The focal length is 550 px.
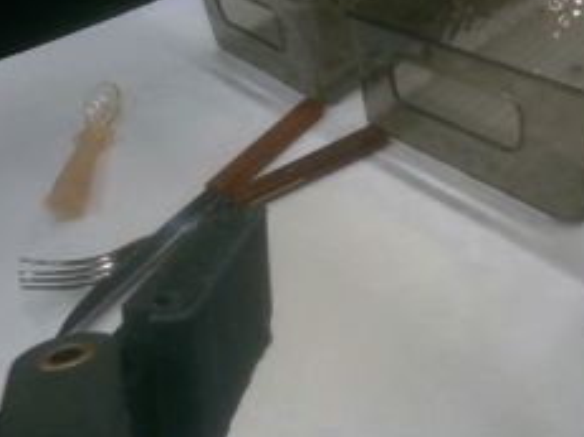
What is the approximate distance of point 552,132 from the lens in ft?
0.734

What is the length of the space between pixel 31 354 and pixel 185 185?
27.4 centimetres

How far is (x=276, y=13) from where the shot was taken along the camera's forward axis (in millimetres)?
349

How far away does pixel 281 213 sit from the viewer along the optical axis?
0.305 metres

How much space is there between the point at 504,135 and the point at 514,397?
5.04 inches

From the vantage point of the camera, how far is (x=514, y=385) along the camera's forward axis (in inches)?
7.98

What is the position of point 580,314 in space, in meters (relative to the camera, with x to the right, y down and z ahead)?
(0.121, 0.041, 0.216)

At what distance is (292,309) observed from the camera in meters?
0.257

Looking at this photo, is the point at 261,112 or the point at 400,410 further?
the point at 261,112

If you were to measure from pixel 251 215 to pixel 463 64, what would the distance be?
7.26 inches

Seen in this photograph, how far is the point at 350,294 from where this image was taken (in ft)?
0.835

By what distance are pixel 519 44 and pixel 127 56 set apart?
0.320 meters

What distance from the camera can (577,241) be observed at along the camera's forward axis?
24.2 cm

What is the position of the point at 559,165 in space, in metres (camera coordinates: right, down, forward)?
(0.121, -0.024, 0.232)

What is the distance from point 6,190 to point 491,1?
1.132 feet

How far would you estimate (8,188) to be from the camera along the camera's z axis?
0.379 meters

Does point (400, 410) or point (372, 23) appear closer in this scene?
point (400, 410)

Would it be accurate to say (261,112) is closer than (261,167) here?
No

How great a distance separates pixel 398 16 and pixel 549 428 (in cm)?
23.9

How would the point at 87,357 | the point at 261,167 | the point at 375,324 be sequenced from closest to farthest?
the point at 87,357, the point at 375,324, the point at 261,167

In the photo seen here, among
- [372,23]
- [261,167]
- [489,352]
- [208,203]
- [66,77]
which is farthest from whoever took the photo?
[66,77]

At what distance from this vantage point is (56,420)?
0.059 m

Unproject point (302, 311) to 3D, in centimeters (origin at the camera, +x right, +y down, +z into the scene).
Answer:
(0.6, 4.2, 25.3)
